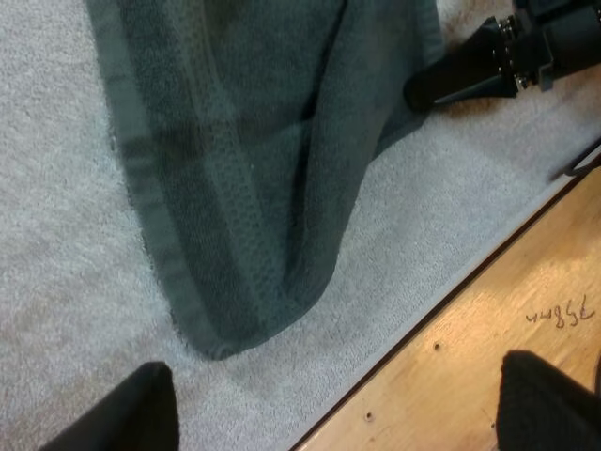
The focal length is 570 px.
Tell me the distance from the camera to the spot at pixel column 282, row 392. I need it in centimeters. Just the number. 34.9
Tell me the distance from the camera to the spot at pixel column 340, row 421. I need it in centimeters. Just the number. 35.9
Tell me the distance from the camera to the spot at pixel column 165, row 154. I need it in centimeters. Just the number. 34.5
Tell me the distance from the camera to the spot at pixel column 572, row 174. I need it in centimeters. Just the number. 47.1
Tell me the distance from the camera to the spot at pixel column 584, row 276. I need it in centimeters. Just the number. 45.4
